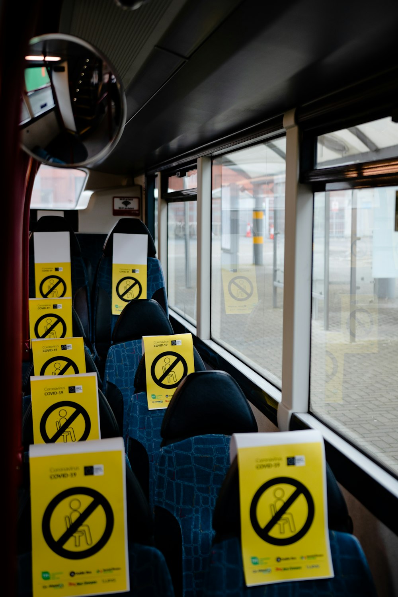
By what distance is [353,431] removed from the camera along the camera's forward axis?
2.21 metres

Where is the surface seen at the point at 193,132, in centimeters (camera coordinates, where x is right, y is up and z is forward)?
(-4, 102, 333)

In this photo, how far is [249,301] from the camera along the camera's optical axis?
12.0 feet

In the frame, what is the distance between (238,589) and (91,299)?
3245 mm

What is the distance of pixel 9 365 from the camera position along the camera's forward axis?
1.65 ft

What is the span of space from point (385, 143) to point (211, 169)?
2217 millimetres

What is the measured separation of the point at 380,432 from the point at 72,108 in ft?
5.39

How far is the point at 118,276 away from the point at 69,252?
0.47 metres

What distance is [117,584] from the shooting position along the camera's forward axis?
1.06 meters

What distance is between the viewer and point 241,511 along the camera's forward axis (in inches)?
42.3

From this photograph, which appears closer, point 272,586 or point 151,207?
point 272,586

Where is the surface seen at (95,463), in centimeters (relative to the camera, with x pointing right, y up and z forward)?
(-20, -32, 106)

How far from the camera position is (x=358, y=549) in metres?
1.16

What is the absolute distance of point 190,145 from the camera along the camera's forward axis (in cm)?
397

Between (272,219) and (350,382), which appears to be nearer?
(350,382)

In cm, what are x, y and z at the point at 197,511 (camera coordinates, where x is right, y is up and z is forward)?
(-1, -64, 163)

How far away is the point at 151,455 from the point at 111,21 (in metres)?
1.58

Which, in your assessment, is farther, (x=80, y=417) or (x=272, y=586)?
(x=80, y=417)

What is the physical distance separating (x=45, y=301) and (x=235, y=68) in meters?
1.57

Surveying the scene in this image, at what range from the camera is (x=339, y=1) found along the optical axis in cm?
124

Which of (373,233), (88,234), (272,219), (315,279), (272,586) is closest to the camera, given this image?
(272,586)

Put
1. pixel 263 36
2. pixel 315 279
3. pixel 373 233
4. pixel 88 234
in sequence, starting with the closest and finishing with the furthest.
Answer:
pixel 263 36
pixel 373 233
pixel 315 279
pixel 88 234

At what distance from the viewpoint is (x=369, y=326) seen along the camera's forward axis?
2.13 meters
